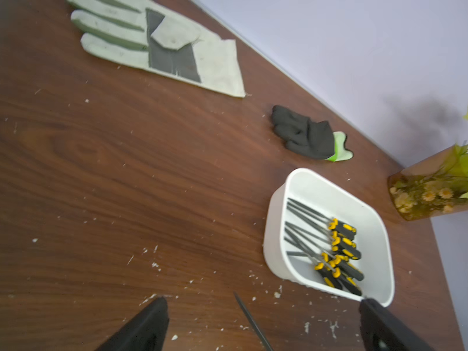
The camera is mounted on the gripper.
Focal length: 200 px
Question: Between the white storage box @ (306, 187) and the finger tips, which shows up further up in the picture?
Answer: The white storage box @ (306, 187).

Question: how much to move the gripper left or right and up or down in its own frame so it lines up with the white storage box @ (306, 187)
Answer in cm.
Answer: 8.0 centimeters to the right; 6.4 centimeters down.

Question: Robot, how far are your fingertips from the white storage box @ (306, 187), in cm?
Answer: 27.0 centimeters.

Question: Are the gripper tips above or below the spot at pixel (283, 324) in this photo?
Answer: Above.

